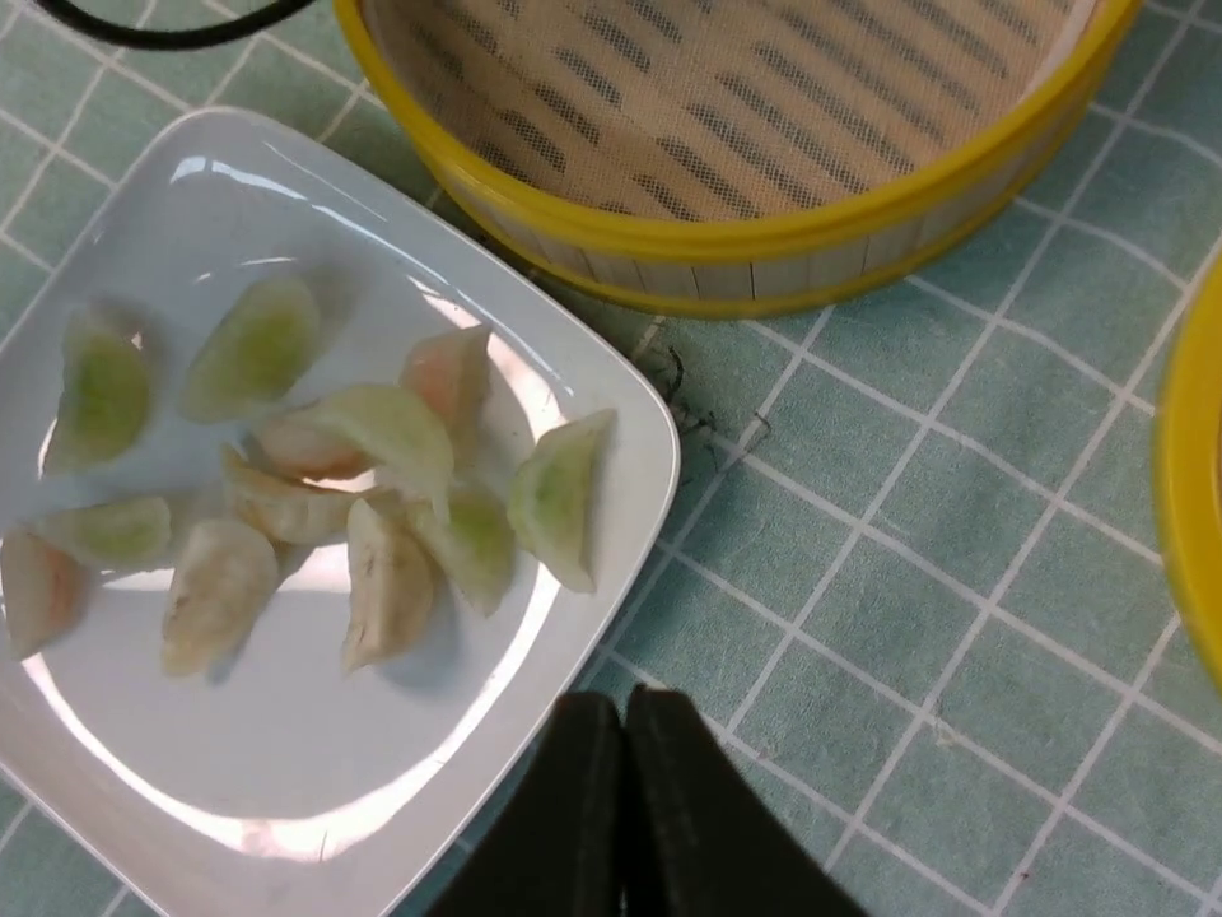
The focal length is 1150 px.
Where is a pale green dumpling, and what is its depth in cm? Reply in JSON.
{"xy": [547, 507], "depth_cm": 37.4}
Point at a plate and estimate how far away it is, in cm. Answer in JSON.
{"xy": [270, 787], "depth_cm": 39.0}
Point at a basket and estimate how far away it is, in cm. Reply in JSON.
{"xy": [842, 212], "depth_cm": 32.1}
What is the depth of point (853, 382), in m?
0.38
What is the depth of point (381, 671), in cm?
38.8
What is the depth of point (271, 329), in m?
0.40
